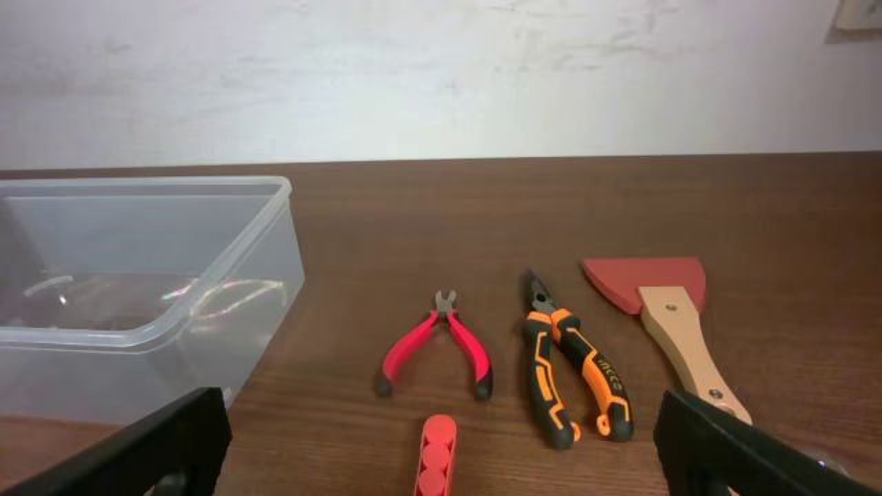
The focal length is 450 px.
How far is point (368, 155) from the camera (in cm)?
64.9
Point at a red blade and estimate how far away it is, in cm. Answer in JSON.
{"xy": [616, 274], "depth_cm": 37.0}
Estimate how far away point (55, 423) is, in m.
0.301
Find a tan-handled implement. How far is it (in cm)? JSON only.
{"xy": [653, 287], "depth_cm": 34.3}
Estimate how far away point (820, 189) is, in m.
0.479
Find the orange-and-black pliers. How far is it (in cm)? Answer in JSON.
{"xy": [553, 324], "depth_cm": 31.8}
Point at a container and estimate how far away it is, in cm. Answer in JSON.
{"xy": [152, 267], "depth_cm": 42.7}
